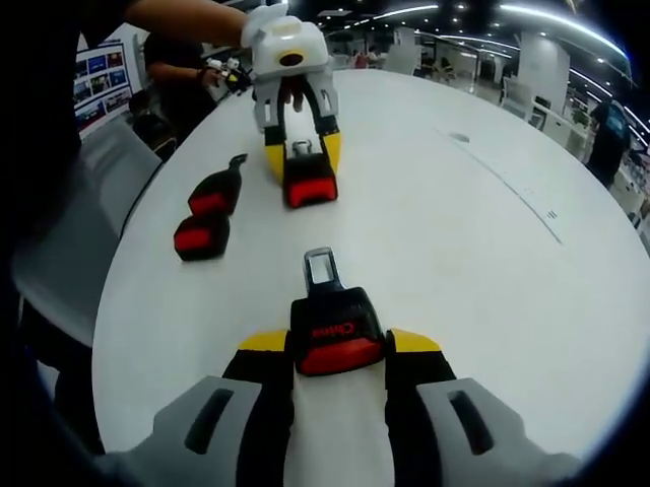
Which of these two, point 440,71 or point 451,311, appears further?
point 440,71

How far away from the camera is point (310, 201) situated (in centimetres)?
20.5

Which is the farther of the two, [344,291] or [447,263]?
[447,263]

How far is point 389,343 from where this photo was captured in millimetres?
95

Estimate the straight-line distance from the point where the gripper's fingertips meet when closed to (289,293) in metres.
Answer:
0.05

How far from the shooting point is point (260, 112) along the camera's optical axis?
7.76 inches

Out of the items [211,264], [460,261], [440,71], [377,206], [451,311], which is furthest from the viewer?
[440,71]

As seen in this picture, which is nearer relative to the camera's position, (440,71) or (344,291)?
(344,291)

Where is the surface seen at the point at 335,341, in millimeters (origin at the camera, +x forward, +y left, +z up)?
(100, -2, -51)

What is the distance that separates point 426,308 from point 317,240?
10.0 centimetres

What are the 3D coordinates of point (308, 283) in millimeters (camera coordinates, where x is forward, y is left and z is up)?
(145, 16, -30)

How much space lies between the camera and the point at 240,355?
7.6 centimetres

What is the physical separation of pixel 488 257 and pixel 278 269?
0.17 metres

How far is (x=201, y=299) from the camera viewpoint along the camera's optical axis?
149 mm

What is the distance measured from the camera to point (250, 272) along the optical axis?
0.16 meters

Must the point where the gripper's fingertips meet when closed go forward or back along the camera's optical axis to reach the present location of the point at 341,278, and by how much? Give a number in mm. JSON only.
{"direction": "forward", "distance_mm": 27}

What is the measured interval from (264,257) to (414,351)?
13.5 centimetres

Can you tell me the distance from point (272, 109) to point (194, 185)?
7.04 inches

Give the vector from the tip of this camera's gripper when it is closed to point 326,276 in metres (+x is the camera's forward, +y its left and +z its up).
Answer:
(0.022, 0.008, 0.037)

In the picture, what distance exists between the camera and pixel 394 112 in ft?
1.31

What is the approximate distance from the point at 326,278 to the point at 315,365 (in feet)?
0.21

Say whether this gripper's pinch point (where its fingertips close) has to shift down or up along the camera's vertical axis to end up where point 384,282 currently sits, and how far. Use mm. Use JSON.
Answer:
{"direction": "up", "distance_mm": 32}

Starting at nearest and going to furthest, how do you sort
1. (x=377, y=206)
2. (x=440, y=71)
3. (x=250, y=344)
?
(x=250, y=344) < (x=377, y=206) < (x=440, y=71)

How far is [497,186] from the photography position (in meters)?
0.21

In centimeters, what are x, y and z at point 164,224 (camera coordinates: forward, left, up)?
(22.4, 22.5, 2.1)

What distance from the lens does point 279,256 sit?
0.562 feet

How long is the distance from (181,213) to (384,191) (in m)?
0.26
